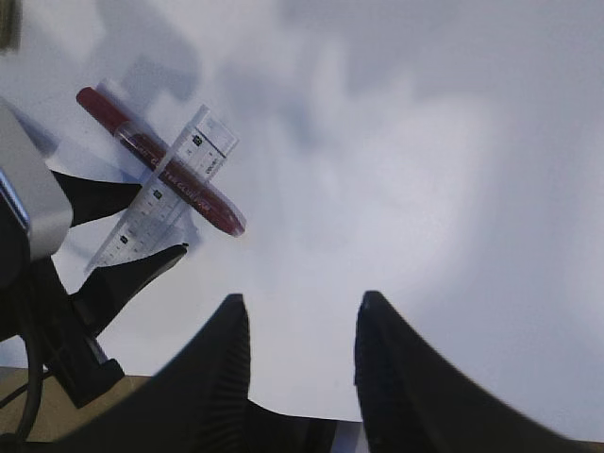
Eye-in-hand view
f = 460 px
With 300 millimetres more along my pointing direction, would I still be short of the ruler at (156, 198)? No.
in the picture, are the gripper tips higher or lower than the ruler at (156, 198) Lower.
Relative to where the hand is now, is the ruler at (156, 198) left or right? left
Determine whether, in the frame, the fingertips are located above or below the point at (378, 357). Above.
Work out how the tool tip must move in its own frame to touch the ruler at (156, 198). Left by 88 millimetres, down by 42 millimetres, forward by 172 millimetres.
